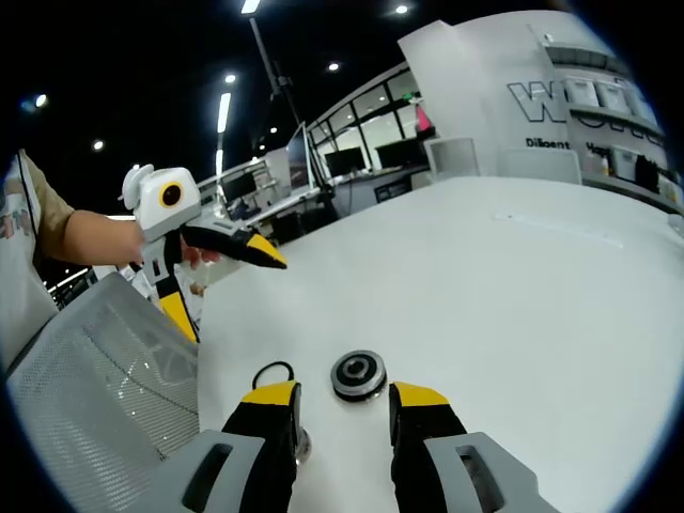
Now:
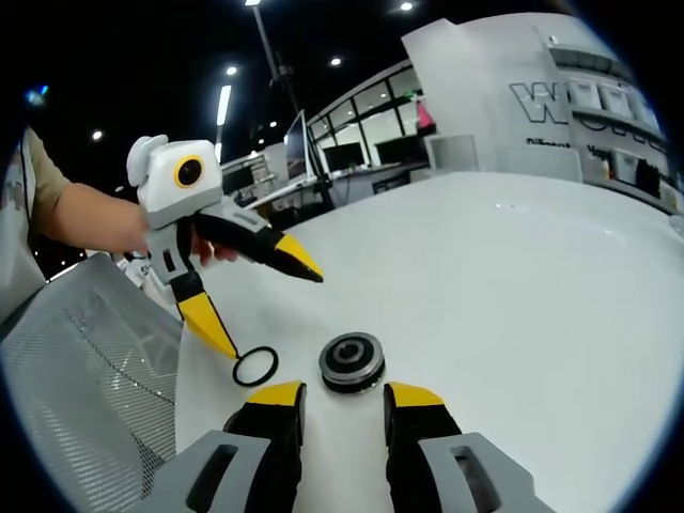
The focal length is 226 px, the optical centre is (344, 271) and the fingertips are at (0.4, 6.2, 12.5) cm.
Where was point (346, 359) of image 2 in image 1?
[354, 374]
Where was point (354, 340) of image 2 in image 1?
[360, 357]
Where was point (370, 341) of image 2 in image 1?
[374, 358]
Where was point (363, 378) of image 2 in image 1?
[368, 389]
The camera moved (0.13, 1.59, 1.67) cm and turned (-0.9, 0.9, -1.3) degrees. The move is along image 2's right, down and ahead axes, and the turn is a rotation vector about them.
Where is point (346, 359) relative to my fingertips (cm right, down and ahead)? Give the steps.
In image 1: (354, 374)
Lens distortion: too large to triangulate
Depth ≈ 13.1 cm
Right of the camera ≈ 0.1 cm
Down from the camera ≈ 5.4 cm
Offset = (right, down, depth) − fingertips = (0.1, 5.4, 13.1) − (0.4, 6.2, 12.5) = (-0.3, -0.8, 0.6) cm
Between the fingers? maybe
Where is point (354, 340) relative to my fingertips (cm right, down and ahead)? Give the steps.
In image 1: (360, 357)
Lens distortion: too large to triangulate
Depth ≈ 14.4 cm
Right of the camera = (x − centre x) × depth / focal length = (354 − 344) × 14.4 / 226 = 0.6 cm
Down from the camera = (y − centre y) × depth / focal length = (340 − 271) × 14.4 / 226 = 4.4 cm
Offset = (right, down, depth) − fingertips = (0.6, 4.4, 14.4) − (0.4, 6.2, 12.5) = (0.2, -1.8, 1.9) cm
Between the fingers? no
